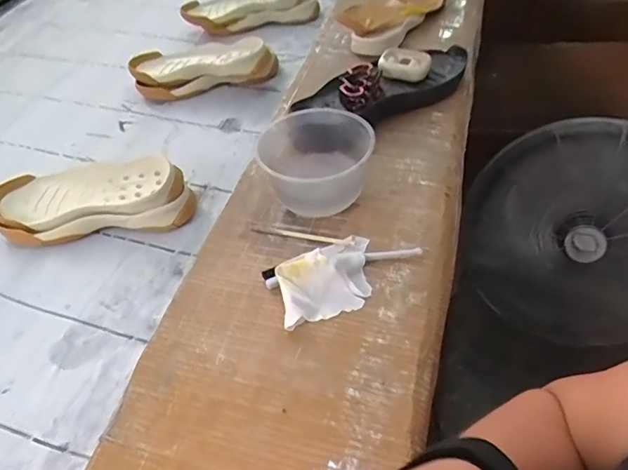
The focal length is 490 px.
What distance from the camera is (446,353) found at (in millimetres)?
1157

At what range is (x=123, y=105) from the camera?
2.913 feet

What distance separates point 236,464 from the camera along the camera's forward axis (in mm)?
406

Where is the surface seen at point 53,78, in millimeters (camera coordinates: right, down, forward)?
(-510, -305, 965)

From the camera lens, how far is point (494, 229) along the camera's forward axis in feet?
4.196

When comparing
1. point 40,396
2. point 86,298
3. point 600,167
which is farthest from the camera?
point 600,167

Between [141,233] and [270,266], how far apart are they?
20.9cm

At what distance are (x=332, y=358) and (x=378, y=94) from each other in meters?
0.419

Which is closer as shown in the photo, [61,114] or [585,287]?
[61,114]

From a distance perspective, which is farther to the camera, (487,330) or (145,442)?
(487,330)

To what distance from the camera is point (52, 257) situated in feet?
2.050

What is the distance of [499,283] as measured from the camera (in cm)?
134.5

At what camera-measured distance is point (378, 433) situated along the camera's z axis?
41.3 cm

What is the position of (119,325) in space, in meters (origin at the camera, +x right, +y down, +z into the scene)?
(-0.218, 0.102, 0.552)

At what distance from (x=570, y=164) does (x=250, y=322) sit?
0.807 m

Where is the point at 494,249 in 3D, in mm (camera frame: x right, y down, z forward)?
(502, 40, 1371)

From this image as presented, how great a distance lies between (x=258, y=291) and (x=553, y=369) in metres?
0.805

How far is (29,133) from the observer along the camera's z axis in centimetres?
85.3

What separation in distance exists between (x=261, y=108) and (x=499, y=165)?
497mm

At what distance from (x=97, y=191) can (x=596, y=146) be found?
2.917ft

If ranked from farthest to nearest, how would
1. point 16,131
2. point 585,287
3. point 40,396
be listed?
point 585,287 > point 16,131 > point 40,396

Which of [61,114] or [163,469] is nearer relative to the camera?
[163,469]

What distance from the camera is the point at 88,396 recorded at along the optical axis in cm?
49.5
